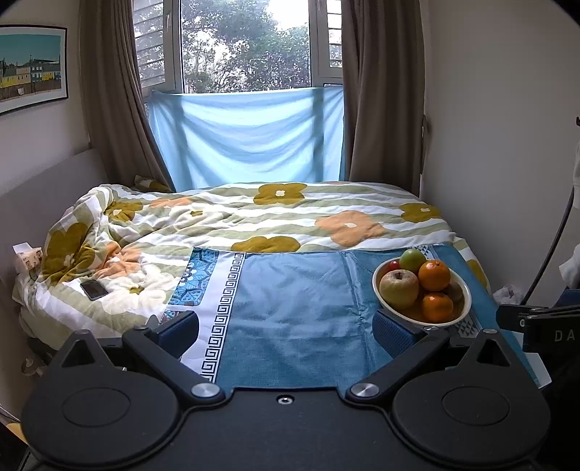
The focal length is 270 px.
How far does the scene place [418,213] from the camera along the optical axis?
1.180 metres

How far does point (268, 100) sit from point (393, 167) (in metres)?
0.930

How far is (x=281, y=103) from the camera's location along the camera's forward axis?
1.564 m

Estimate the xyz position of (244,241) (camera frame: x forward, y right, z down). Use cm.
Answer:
(105.7, -16.1, -3.8)

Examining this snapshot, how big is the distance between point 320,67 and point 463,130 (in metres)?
0.969

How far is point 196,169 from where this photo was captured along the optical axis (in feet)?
5.791

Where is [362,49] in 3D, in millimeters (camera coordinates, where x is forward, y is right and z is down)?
(1206, 448, -1177)

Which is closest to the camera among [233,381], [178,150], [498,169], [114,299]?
[233,381]

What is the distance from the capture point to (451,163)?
1.210 meters

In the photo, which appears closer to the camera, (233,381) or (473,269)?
(233,381)

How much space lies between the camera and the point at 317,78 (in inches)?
58.36

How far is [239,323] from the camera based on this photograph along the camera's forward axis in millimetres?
450

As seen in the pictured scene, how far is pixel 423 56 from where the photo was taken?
1.171 meters

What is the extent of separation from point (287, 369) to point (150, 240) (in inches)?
38.40

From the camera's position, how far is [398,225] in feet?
3.642

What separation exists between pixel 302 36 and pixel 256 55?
1.081 ft

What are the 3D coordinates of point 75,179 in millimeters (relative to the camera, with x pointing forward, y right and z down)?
(1196, -1241, -423)

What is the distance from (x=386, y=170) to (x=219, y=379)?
1.663 m

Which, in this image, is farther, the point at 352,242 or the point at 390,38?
the point at 390,38

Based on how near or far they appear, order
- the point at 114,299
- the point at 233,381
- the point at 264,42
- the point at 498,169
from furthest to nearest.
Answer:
the point at 264,42
the point at 498,169
the point at 114,299
the point at 233,381

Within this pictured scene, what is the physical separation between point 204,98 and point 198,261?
141.4 cm

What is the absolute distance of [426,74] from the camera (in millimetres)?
1221

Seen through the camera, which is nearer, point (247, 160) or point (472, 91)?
point (472, 91)
